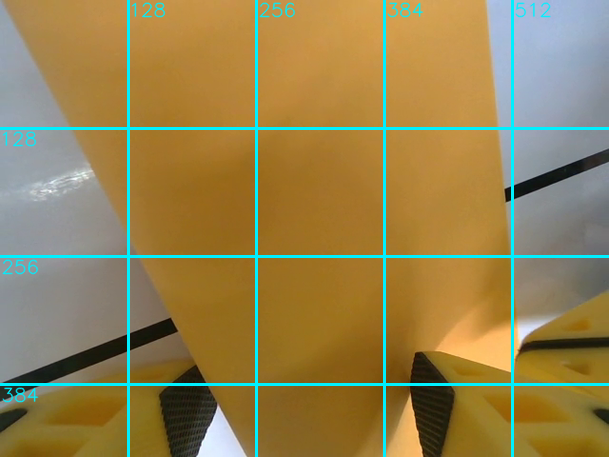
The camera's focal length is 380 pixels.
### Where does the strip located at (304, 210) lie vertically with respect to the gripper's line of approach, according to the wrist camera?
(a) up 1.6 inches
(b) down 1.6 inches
(a) up 1.6 inches

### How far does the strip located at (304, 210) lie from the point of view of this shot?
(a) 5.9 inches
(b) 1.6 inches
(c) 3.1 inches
(c) 3.1 inches

